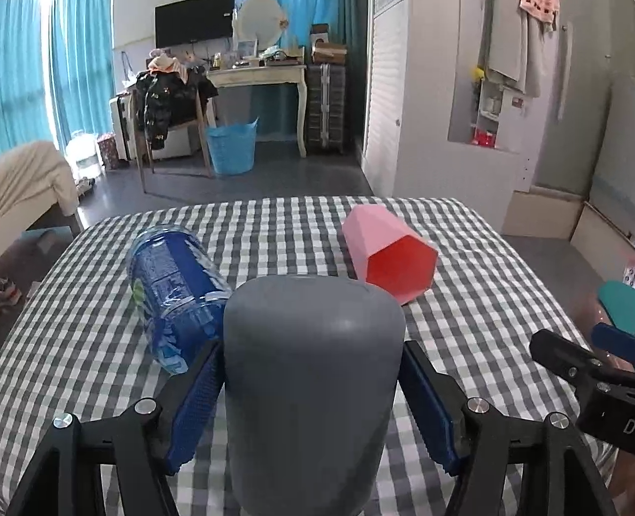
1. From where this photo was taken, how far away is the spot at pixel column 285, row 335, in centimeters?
Around 8 centimeters.
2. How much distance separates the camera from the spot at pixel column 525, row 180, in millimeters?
Around 1192 millimeters.
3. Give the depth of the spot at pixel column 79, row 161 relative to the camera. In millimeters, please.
Around 1978 millimeters.
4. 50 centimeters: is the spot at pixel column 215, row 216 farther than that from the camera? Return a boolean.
False
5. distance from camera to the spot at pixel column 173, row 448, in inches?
Around 2 inches.
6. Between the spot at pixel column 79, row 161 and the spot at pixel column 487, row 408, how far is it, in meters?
Around 3.01 meters.
